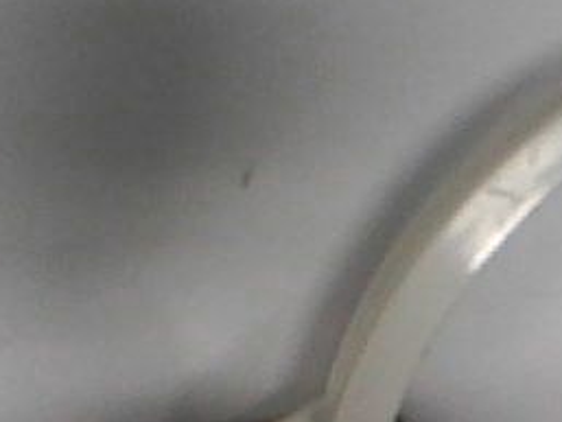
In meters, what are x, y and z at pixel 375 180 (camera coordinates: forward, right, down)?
(0.131, 0.011, -0.004)

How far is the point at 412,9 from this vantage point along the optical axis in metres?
0.131

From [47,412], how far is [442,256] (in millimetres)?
49

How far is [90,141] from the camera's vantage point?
12.3cm

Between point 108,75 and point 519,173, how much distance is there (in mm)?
47

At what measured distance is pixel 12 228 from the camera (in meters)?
0.121

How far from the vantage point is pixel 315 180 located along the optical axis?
0.129 metres

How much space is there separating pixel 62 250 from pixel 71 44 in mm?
23

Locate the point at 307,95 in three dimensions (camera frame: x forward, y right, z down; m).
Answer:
(0.128, 0.003, -0.014)

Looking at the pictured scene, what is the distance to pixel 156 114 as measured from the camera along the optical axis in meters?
0.124

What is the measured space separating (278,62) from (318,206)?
0.018 metres

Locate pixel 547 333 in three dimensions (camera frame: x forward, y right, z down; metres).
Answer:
(0.137, 0.034, 0.016)

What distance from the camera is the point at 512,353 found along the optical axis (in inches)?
5.35

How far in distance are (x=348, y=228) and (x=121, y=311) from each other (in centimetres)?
2.9

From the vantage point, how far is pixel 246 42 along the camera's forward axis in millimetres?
126

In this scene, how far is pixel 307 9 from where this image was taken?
0.419 ft

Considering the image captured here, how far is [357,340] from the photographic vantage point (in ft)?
0.394

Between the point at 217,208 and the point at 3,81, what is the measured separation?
2.8 centimetres
